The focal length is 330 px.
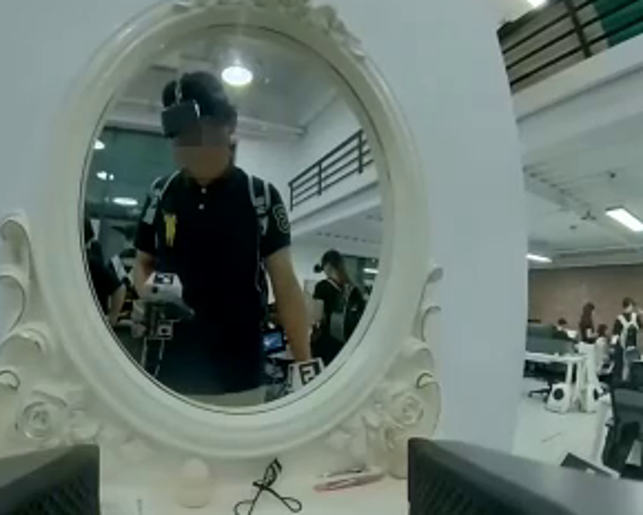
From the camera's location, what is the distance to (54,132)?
12.24 inches

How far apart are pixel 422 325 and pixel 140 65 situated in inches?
23.24

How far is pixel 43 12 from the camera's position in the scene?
0.34m

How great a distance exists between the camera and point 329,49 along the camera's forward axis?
520 mm

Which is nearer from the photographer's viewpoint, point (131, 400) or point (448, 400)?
point (131, 400)

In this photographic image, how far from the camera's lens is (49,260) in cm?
29.3

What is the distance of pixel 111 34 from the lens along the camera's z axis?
0.35 m

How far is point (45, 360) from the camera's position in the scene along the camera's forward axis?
0.28 m

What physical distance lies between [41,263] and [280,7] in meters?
0.51

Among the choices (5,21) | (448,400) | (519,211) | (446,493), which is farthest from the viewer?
(519,211)

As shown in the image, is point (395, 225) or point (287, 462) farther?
point (395, 225)

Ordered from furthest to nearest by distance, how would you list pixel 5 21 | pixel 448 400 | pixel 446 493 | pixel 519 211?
pixel 519 211, pixel 448 400, pixel 5 21, pixel 446 493

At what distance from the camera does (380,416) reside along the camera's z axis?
1.596 ft

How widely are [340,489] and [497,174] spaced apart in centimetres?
79.3

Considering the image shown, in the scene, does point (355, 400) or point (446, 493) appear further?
point (355, 400)

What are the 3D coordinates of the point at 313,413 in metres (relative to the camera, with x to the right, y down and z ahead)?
(-0.006, 0.212, 0.429)

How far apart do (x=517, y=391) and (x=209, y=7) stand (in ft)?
3.35

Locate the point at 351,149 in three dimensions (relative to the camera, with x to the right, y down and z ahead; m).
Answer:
(0.054, -0.184, 0.571)

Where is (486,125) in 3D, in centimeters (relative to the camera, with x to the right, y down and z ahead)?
(43.6, -34.3, 83.5)

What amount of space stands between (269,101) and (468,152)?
0.49 meters

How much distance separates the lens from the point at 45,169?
303 mm

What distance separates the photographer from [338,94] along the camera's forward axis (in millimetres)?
557

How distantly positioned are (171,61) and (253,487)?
2.005ft
